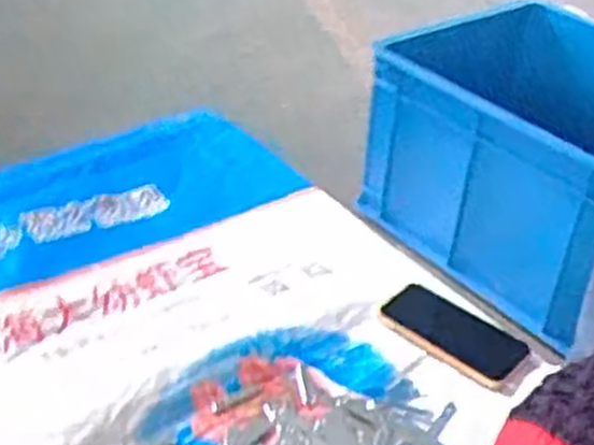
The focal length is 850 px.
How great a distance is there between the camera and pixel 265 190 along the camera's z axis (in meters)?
1.062

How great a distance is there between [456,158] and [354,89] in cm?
43.1

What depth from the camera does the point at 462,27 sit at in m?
0.971

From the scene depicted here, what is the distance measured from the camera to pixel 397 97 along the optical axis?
2.976 feet

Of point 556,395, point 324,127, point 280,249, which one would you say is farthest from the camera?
point 324,127

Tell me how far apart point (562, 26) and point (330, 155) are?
378 millimetres

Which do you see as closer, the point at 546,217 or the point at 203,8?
the point at 546,217

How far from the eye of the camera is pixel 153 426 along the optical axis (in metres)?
0.733

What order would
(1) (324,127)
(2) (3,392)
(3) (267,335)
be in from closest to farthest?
(2) (3,392)
(3) (267,335)
(1) (324,127)

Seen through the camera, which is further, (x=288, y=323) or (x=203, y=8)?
(x=203, y=8)

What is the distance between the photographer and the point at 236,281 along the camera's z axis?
91.0 cm

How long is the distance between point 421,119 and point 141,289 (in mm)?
344

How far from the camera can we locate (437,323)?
2.810 ft

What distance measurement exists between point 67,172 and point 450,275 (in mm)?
477

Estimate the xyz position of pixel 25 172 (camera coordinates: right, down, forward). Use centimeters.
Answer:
(-32.7, -6.0, 102.4)

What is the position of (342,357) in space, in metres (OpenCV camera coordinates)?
(0.044, 0.131, 0.821)

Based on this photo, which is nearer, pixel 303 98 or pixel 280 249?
pixel 280 249

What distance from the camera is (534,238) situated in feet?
2.816

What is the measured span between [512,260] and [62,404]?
0.466 m

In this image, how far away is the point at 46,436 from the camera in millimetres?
724

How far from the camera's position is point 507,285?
885 millimetres

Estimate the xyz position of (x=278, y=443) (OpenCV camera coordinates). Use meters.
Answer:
(-0.016, 0.189, 0.724)

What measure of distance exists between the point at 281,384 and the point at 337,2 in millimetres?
1033
